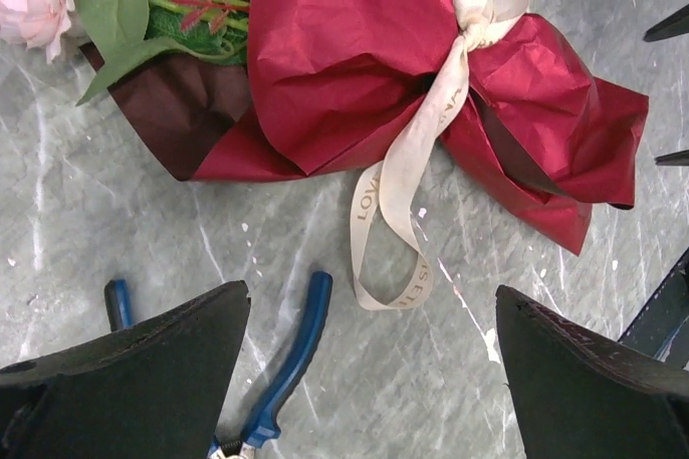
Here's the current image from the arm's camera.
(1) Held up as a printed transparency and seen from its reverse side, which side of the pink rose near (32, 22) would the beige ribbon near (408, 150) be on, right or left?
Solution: left
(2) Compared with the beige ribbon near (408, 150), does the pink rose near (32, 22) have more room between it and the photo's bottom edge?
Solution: yes
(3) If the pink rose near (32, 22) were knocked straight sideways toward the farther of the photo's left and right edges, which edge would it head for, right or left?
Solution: right
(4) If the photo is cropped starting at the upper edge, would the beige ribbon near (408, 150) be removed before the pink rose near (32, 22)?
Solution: no
